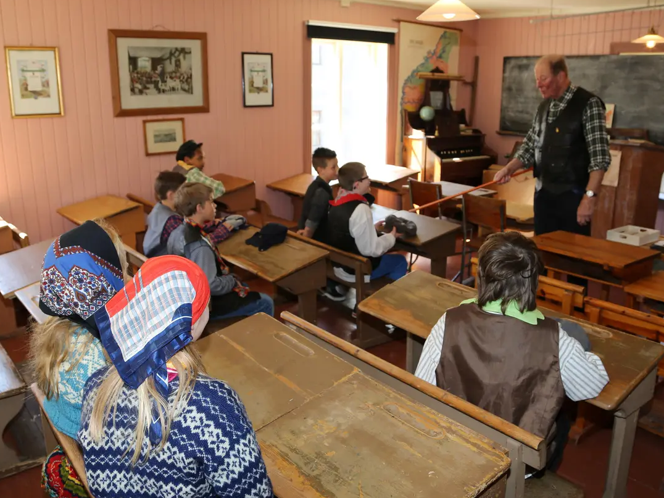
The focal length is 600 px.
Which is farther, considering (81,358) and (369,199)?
(369,199)

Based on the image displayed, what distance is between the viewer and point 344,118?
23.2 feet

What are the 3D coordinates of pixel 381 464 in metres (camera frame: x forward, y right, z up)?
(1.41, 0.12, -0.51)

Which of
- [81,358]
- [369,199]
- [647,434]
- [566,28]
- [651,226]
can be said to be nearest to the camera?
[81,358]

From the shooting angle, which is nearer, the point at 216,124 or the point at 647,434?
the point at 647,434

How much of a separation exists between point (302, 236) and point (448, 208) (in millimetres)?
1744

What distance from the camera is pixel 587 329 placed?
7.37ft

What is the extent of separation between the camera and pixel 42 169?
4.91 metres

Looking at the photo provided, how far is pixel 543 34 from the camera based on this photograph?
7.26 meters

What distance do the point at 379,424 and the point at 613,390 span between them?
2.60 ft

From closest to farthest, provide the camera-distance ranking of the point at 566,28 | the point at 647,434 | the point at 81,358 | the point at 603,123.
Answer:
the point at 81,358
the point at 647,434
the point at 603,123
the point at 566,28

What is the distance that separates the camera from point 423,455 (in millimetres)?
1428

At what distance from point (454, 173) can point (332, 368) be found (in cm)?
584

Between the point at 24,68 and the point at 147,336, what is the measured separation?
4333mm

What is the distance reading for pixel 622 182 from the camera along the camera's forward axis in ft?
17.7

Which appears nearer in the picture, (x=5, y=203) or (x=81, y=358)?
(x=81, y=358)

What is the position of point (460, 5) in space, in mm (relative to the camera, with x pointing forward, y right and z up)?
(3351, 722, 1363)

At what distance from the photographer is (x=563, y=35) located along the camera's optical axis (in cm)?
709

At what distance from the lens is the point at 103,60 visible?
199 inches

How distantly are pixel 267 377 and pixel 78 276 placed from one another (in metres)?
0.63

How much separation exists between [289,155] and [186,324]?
542cm

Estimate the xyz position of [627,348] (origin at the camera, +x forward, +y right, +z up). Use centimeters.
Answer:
(207, 103, -35)

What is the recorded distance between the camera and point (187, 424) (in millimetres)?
1179
